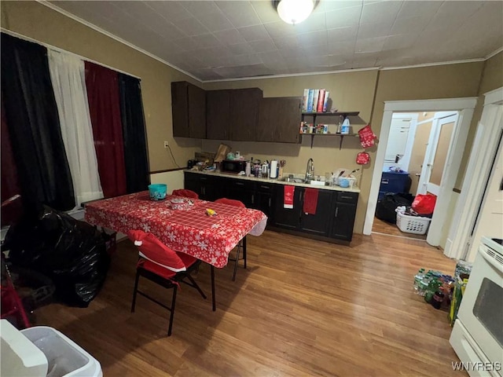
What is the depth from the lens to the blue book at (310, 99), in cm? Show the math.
Opposite edges: (310, 88), (308, 112)
True span across the view ~ 36.7 cm
Span in pixels = sqrt((310 - 308)**2 + (112 - 88)**2) = 24 px
Focal length ~ 210 px
Depth = focal length * true span / span in pixels = 210 * 36.7 / 24 = 321.1 cm
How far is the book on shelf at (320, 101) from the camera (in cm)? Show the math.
Opposite edges: (322, 89), (319, 112)
True span across the view ~ 36.5 cm
Span in pixels = sqrt((322 - 319)**2 + (112 - 89)**2) = 23 px
Depth = focal length * true span / span in pixels = 210 * 36.5 / 23 = 333.3 cm
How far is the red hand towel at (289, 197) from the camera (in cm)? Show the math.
Opposite edges: (289, 185), (288, 208)
True span across the view ~ 37.6 cm
Span in pixels = sqrt((289 - 288)**2 + (208 - 185)**2) = 23 px
Depth = focal length * true span / span in pixels = 210 * 37.6 / 23 = 343.3 cm
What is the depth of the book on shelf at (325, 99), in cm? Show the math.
Opposite edges: (326, 90), (323, 112)
True span across the view ~ 33.8 cm
Span in pixels = sqrt((326 - 323)**2 + (112 - 90)**2) = 22 px
Depth = focal length * true span / span in pixels = 210 * 33.8 / 22 = 322.6 cm
